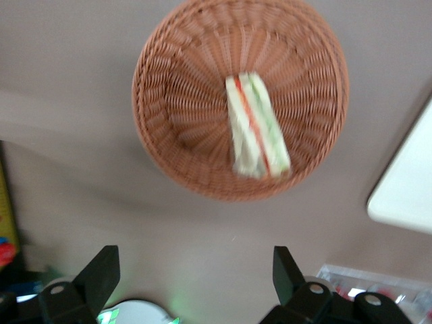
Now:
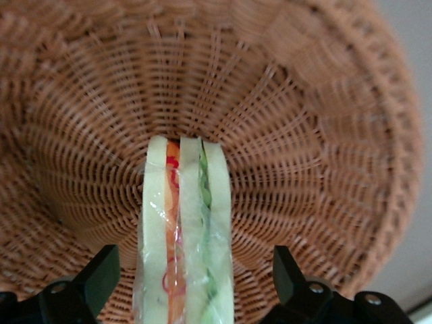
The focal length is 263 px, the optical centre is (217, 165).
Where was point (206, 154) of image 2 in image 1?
[251, 79]
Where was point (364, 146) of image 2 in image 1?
[317, 51]
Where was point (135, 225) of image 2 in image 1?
[223, 136]
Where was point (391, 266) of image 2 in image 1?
[369, 124]
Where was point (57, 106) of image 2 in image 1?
[180, 81]
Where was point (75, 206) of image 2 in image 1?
[192, 133]
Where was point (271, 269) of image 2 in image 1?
[299, 139]
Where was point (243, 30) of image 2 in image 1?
[253, 21]
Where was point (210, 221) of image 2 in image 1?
[261, 103]
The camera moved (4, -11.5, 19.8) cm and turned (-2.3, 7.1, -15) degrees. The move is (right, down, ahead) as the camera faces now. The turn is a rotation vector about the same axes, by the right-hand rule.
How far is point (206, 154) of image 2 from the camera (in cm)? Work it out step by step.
In image 1: (251, 79)
Lens distortion: small
Corrected for the turn = (251, 79) rotated by (2.3, -7.1, 15) degrees = (241, 76)
Parallax in y = 76 - 154 = -78 px
Pixels from centre = 76 - 165 = -89 px
Depth = (focal length * move down - pixels from centre * move ahead) / parallax = (263 * (-11.5) - (-89) * 19.8) / (-78) = (-3024.5 - (-1762.2)) / (-78) = -1262.3 / (-78) = 16.2 cm
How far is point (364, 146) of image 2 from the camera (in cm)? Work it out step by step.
In image 1: (317, 51)
Lens distortion: small
Corrected for the turn = (317, 51) rotated by (2.3, -7.1, 15) degrees = (309, 69)
Parallax in y = 69 - 146 = -77 px
Pixels from centre = 69 - 165 = -96 px
Depth = (focal length * move down - pixels from centre * move ahead) / parallax = (263 * (-11.5) - (-96) * 19.8) / (-77) = (-3024.5 - (-1900.8)) / (-77) = -1123.7 / (-77) = 14.6 cm
